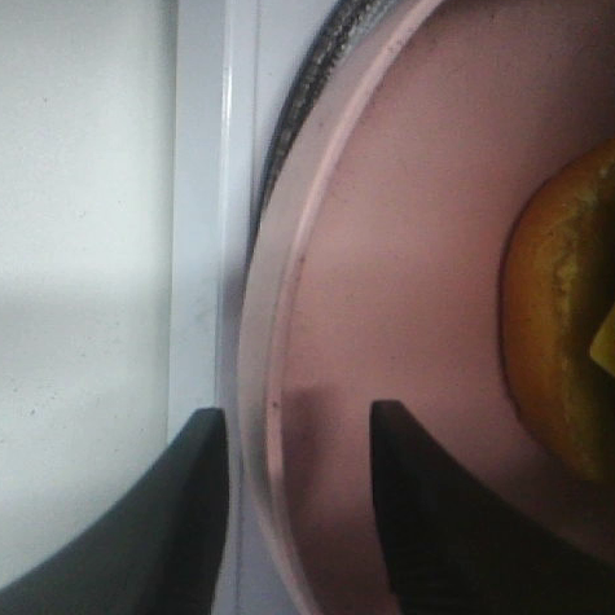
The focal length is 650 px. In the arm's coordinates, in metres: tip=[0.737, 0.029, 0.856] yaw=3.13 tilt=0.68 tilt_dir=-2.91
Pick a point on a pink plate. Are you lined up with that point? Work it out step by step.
Pink plate: pixel (469, 96)
Going straight down, the gripper lands at: (111, 367)
Gap right in the picture ≈ 0.071 m
Gap up in the picture ≈ 0.074 m
Picture right, in the arm's axes = (cos(yaw), sin(yaw)) = (cos(3.13), sin(3.13)) = (-1.000, 0.012)
Picture up, in the arm's axes = (-sin(yaw), cos(yaw)) = (-0.012, -1.000)
Move = gap right * picture right + gap up * picture up = 0.071 * (-1.000, 0.012) + 0.074 * (-0.012, -1.000) = (-0.072, -0.073) m
New position = tip + move = (0.737, 0.029) + (-0.072, -0.073) = (0.665, -0.044) m
Length of the move = sqrt((-0.072)^2 + (-0.073)^2) = 0.103 m
Lined up (within 0.02 m)? 0.103 >= 0.02, so no
